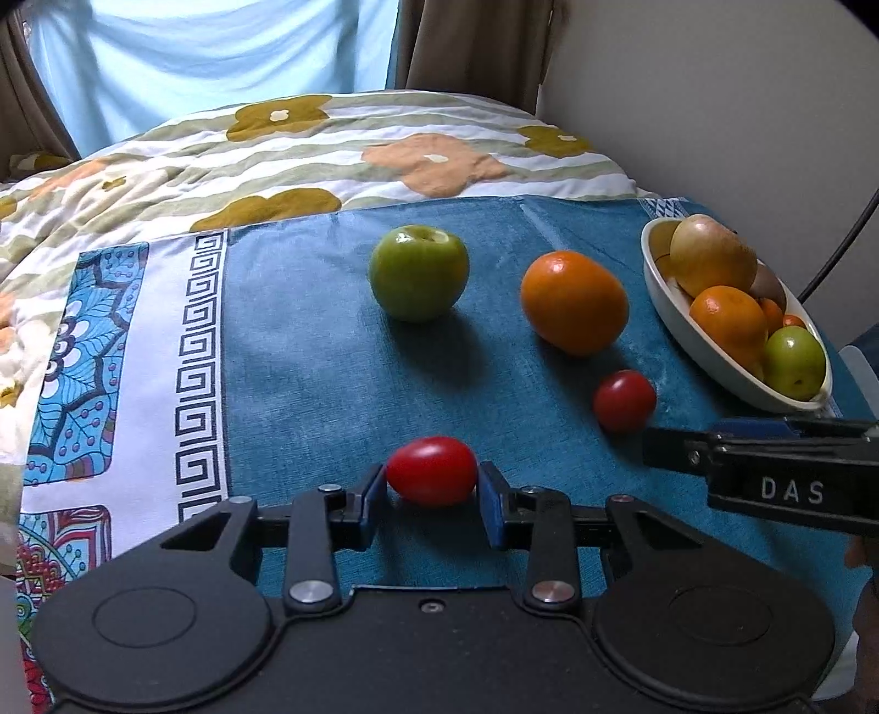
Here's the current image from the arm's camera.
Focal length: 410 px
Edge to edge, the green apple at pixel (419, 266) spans 5.0 cm.
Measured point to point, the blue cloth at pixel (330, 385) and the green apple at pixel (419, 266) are 7.1 cm apart.
